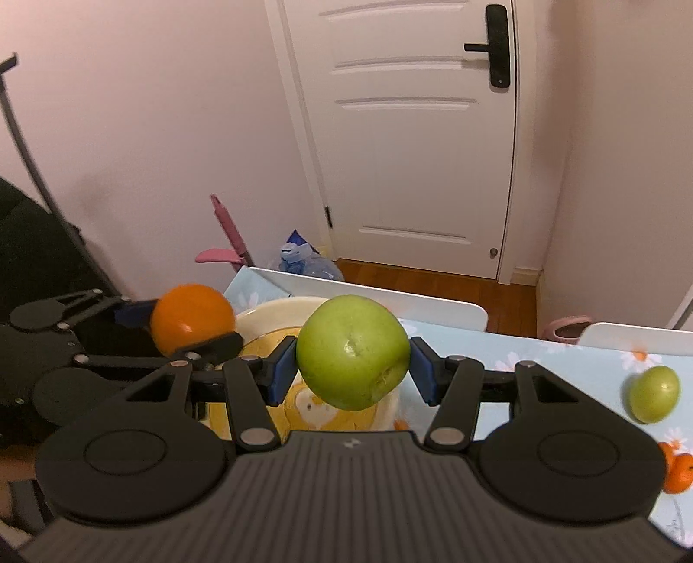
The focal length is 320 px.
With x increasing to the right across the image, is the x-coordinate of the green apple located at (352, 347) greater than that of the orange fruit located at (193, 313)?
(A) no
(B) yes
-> (B)
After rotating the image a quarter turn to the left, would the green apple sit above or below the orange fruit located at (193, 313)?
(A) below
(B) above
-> (B)
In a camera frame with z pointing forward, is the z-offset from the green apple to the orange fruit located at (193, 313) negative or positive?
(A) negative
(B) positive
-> (B)
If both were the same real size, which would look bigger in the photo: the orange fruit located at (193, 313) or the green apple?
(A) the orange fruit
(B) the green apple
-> (B)
